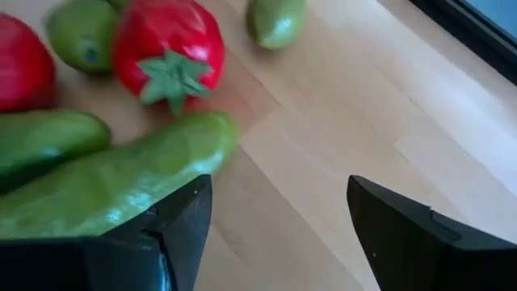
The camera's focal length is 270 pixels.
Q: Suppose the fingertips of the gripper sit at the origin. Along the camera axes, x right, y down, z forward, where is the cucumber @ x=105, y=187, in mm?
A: [-88, 2, 24]
